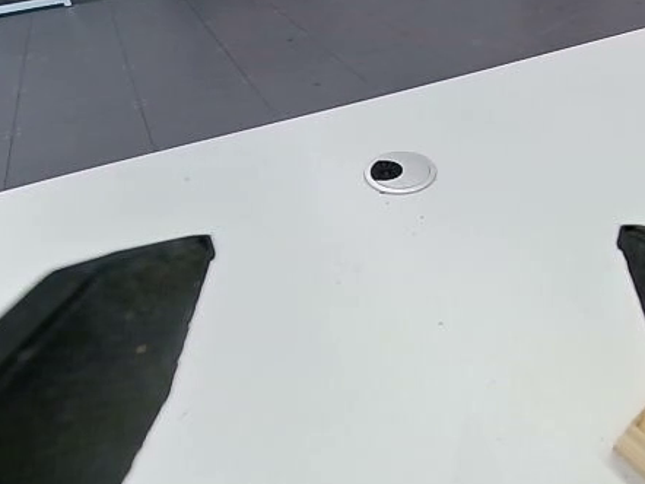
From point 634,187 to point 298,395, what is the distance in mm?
305

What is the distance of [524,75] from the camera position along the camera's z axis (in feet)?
1.59

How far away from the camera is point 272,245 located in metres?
0.33

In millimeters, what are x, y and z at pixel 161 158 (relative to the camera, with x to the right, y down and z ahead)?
(-142, -76, 424)

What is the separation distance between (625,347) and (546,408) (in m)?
0.06

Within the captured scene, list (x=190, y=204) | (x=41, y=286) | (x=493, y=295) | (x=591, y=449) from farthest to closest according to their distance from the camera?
1. (x=190, y=204)
2. (x=493, y=295)
3. (x=591, y=449)
4. (x=41, y=286)

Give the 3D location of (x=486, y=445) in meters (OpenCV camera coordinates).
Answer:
(0.078, 0.097, 0.206)

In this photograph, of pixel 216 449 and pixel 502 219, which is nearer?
pixel 216 449

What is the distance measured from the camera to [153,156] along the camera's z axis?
42.7cm

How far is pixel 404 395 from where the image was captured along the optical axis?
23.0cm

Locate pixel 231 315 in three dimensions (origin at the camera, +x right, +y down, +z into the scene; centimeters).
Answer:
(-5.4, 4.5, 28.5)

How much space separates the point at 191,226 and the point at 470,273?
0.21 metres

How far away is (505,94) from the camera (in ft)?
1.50

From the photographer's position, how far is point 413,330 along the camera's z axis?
0.26m

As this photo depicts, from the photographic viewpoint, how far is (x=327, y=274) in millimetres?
299

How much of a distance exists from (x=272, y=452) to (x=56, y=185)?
1.011ft

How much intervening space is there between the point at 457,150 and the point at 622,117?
18.4 centimetres

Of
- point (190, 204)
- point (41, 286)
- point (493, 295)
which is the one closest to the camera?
point (41, 286)

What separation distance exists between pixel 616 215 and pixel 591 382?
0.501 ft

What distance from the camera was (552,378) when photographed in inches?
8.80

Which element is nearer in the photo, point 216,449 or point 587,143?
point 216,449

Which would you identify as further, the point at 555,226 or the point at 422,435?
the point at 555,226

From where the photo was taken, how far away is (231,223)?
349 millimetres
